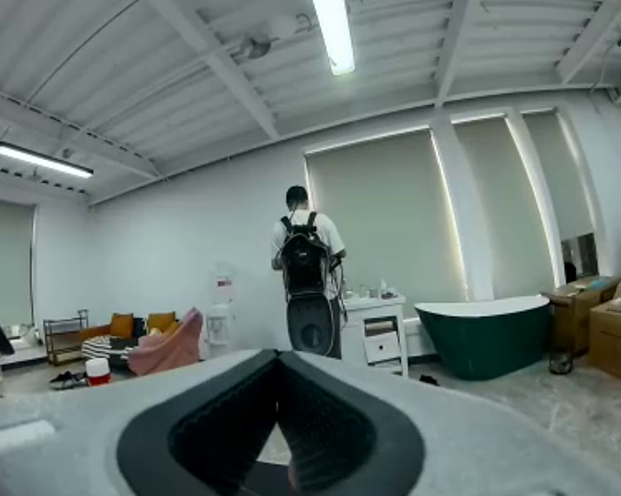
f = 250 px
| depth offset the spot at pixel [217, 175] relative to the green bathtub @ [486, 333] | 1.37m. |
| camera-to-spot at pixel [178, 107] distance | 2.16m. |
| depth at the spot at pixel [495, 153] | 2.58m. |
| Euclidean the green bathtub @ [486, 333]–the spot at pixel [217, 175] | 3.46m. |
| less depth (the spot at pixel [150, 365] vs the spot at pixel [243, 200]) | The spot at pixel [150, 365]. |
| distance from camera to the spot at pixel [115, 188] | 3.34m. |
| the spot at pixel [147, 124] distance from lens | 2.26m. |
